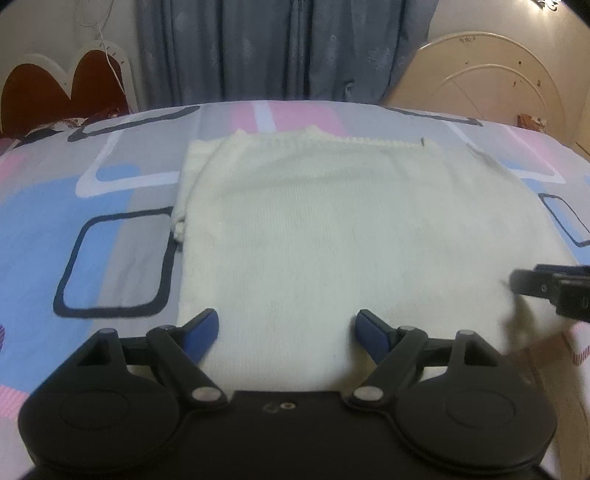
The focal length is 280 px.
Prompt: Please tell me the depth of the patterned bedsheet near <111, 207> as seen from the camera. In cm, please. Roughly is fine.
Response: 22

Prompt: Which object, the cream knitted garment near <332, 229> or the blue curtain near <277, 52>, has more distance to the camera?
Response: blue curtain

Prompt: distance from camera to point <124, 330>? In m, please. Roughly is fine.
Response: 0.14

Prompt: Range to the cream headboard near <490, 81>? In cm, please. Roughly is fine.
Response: 98

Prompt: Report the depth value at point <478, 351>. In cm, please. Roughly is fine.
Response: 7

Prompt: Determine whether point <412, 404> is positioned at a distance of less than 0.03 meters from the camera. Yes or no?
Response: no

